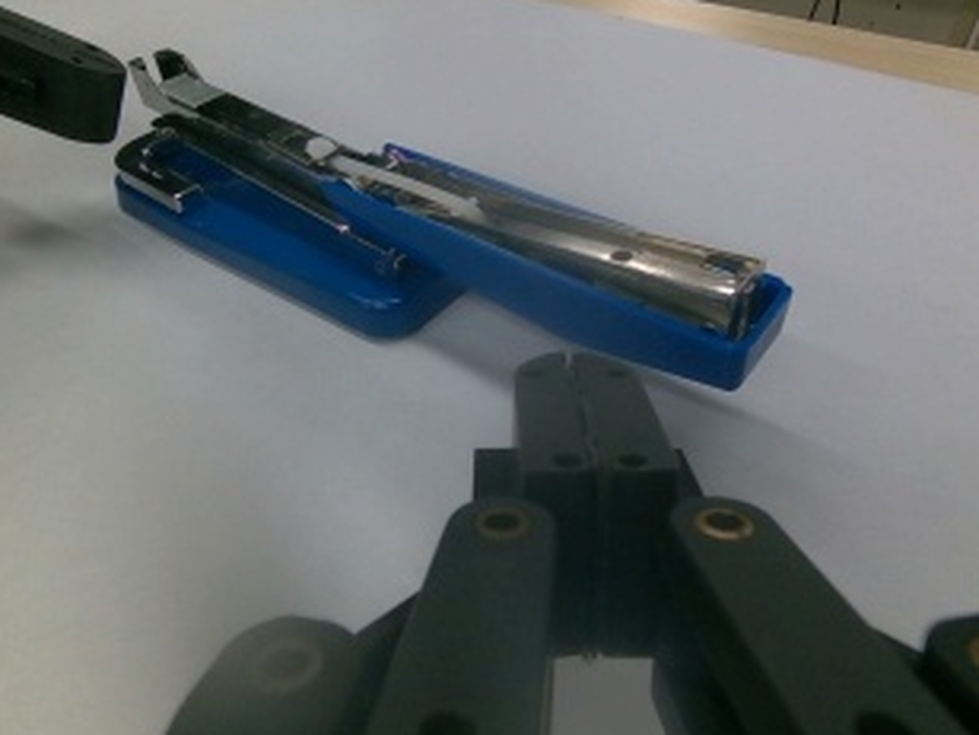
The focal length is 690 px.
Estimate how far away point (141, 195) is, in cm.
21.9
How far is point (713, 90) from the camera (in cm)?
27.0
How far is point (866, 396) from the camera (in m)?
0.16
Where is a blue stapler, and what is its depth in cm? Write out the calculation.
Pixel: (376, 233)
Edges: (408, 332), (465, 170)
Size in pixels = √((465 - 408)² + (332 - 170)²) = 172 px
True size ≈ 4.3 cm
Depth = focal length · true size / size in pixels = 690 · 4.3 / 172 = 17.2 cm
